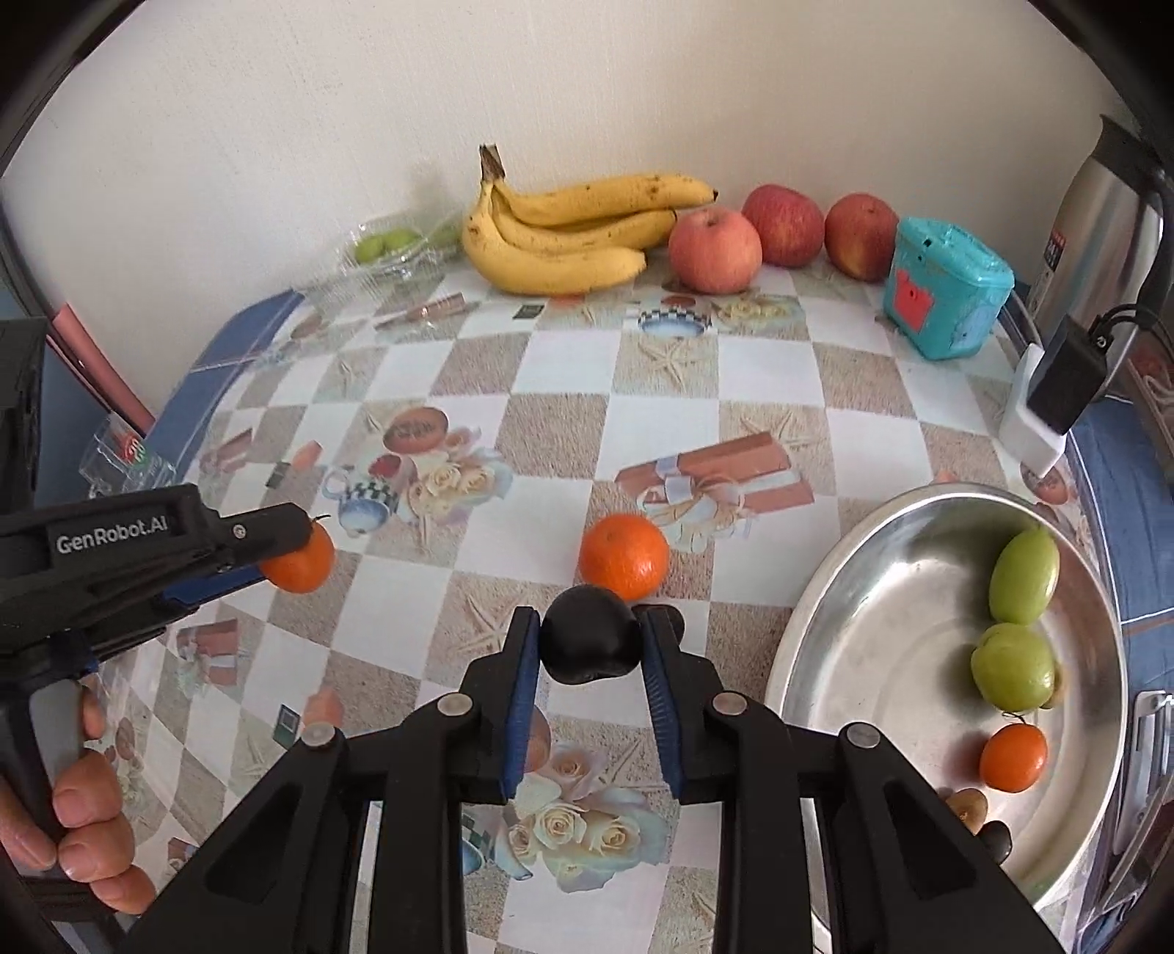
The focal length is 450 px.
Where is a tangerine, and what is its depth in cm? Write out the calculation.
Pixel: (625, 551)
Endpoints: (584, 534), (665, 573)
Size in the image = √((665 − 584)² + (573 − 534)²) = 90 px
Physical size ≈ 3.8 cm
Depth = focal length × physical size / size in the image = 450 × 3.8 / 90 = 19.0 cm
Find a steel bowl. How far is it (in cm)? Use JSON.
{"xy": [886, 624], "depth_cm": 17.1}
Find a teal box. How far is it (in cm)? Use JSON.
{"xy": [931, 299], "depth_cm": 21.0}
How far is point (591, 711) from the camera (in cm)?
18.2
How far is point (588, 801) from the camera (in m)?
0.16
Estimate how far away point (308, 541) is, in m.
0.15
